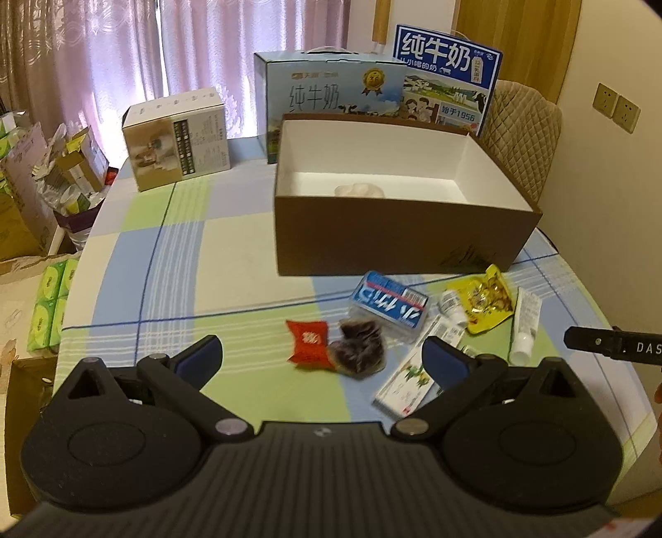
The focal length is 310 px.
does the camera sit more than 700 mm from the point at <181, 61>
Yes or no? yes
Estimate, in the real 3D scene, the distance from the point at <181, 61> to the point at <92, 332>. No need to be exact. 1302 mm or so.
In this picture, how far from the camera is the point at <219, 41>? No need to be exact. 1062 mm or so.
